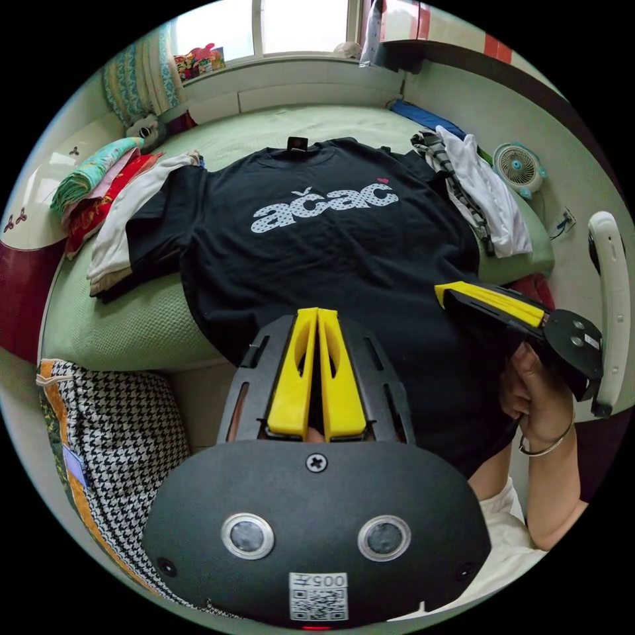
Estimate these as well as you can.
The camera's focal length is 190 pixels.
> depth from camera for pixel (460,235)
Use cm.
29.7
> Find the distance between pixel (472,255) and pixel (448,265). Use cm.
11.1
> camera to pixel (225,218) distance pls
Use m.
0.314
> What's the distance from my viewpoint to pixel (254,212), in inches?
12.6
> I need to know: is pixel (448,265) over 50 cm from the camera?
No
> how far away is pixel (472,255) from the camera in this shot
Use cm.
30.2
